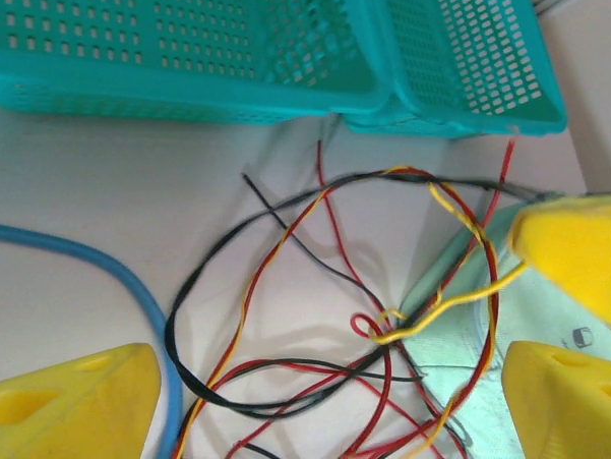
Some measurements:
In this wrist-cam shot, is the teal basket at 214,46 on the left or the right side of the fingers? Answer: left
How far must the end effector move forward until its tips are level with the teal basket at 214,46 (mm)? Just the number. Answer: 279
